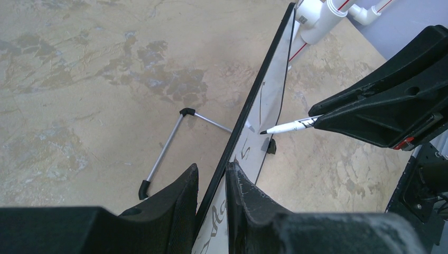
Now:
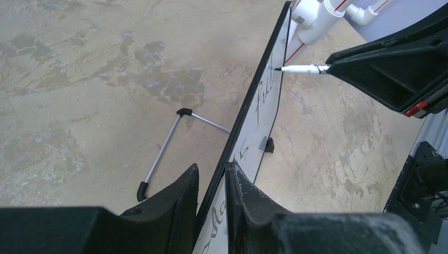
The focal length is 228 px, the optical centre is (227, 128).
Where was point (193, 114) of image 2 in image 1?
[196, 114]
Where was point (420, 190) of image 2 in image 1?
[422, 191]
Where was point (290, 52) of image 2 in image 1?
[292, 52]
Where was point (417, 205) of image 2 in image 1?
[419, 206]
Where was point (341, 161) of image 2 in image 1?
[343, 161]
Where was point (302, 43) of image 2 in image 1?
[305, 43]
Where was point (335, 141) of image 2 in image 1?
[337, 141]
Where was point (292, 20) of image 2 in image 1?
[296, 20]
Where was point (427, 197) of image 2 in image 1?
[429, 198]
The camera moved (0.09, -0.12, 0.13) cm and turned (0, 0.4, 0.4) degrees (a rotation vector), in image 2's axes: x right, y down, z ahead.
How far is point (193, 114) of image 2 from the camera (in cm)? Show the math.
Same point in image 1: (196, 114)
Lens distortion: small
Corrected for the turn = (196, 114) rotated by (0, -0.4, -0.4) degrees = (194, 114)
Parallax in x = 194 - 193 = 1 px, too small to triangulate
Depth ≈ 37.7 cm
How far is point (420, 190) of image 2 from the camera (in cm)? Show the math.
Same point in image 1: (422, 191)
Lens distortion: small
Corrected for the turn = (422, 191) rotated by (0, -0.4, -0.4) degrees = (420, 189)
Parallax in y = 189 - 190 = -1 px, too small to triangulate
Depth ≈ 47.8 cm
